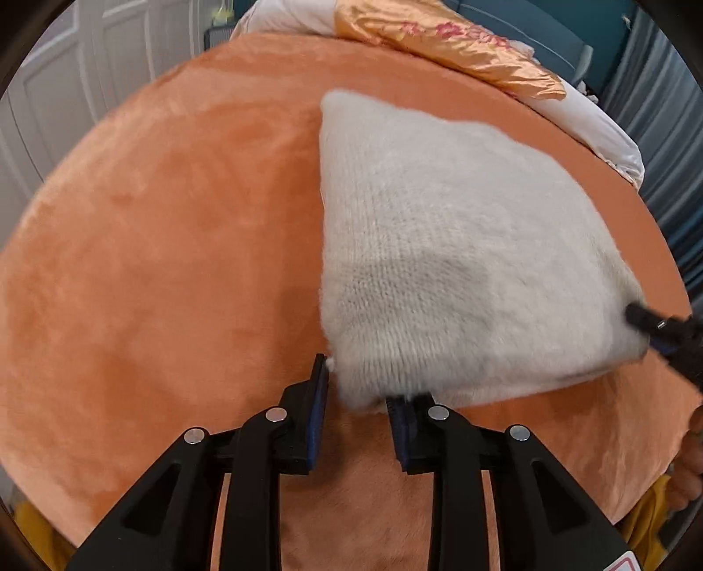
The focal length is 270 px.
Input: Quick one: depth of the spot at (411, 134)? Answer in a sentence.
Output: I'd say 6.1 in.
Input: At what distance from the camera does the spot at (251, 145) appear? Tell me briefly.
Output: Estimated at 8.3 in.
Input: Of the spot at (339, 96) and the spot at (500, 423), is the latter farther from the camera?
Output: no
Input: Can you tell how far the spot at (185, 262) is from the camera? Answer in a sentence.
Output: That's 5.9 in.
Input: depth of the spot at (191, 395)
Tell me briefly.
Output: 4.6 in.
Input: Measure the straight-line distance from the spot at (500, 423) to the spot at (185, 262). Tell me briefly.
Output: About 8.8 in, straight-line.
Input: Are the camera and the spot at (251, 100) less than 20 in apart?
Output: yes
